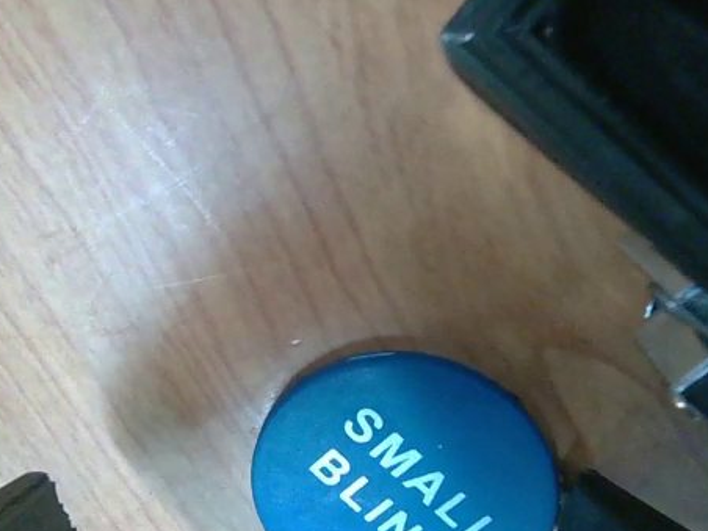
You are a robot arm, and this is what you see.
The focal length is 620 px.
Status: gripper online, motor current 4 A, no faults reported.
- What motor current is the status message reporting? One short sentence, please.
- The reported motor current is 4 A.
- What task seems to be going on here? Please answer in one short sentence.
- The gripper seems to be reaching for a round poker button, perhaps to pick it up.
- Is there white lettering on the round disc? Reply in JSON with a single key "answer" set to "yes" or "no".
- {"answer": "yes"}
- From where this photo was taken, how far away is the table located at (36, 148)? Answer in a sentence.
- As far as I can tell, the table located at (36, 148) is 9.2 centimetres from the camera.
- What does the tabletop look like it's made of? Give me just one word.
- Wood
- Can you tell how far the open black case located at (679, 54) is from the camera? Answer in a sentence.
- The distance from the camera to the open black case located at (679, 54) comes out to 4.5 centimetres.
